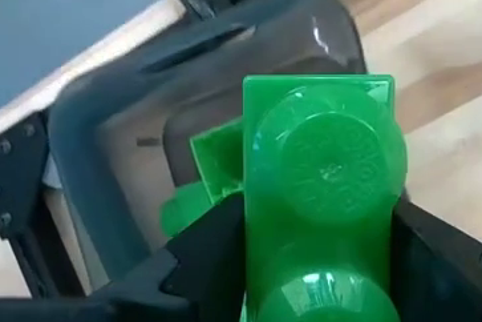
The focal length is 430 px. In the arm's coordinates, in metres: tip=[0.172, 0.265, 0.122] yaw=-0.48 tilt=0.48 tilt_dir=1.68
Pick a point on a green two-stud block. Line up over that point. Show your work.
Green two-stud block: pixel (323, 184)
Where the gripper would land: (316, 214)
Gap right in the picture: about 0.007 m
Gap up in the picture: about 0.010 m
Picture right, in the arm's axes = (cos(yaw), sin(yaw)) = (cos(-0.48), sin(-0.48)) = (0.887, -0.462)
Picture up, in the arm's axes = (-sin(yaw), cos(yaw)) = (0.462, 0.887)
Move = gap right * picture right + gap up * picture up = 0.007 * (0.887, -0.462) + 0.010 * (0.462, 0.887) = (0.011, 0.006) m
Goal = tip + move = (0.172, 0.265) + (0.011, 0.006) = (0.183, 0.271) m
Distance to move = sqrt(0.011^2 + 0.006^2) = 0.013 m
Already lined up (within 0.02 m)? 0.013 < 0.02, so yes
